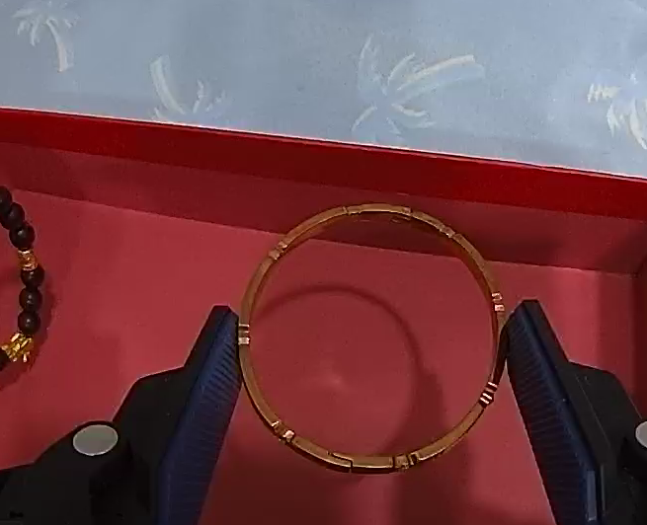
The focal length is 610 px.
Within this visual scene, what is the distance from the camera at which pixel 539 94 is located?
0.633 feet

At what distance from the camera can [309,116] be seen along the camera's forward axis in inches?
8.40

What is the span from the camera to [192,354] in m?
0.10

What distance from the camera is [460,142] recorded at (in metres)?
0.20

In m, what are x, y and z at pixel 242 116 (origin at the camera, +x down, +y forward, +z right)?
(-0.053, 0.219, -0.030)

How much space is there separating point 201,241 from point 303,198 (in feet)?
0.14

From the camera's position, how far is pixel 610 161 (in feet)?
0.61

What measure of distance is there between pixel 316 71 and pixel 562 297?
11.8cm

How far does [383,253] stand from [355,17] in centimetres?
9.4

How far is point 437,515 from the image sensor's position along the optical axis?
0.505ft

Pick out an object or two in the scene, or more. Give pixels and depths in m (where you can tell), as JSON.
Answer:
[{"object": "gold bangle", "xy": [369, 212]}, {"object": "dark beaded bracelet", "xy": [19, 286]}, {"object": "shallow red box", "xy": [572, 187], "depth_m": 0.148}]

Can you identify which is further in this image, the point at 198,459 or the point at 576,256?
the point at 576,256

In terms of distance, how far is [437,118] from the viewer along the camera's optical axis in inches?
7.93

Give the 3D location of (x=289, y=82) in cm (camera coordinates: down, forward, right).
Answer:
(-6.6, 21.8, -1.3)

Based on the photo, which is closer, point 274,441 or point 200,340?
point 200,340

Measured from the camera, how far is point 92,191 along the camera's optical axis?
0.21 meters

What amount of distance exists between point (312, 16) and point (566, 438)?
0.19 metres

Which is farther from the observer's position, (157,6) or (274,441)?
(157,6)
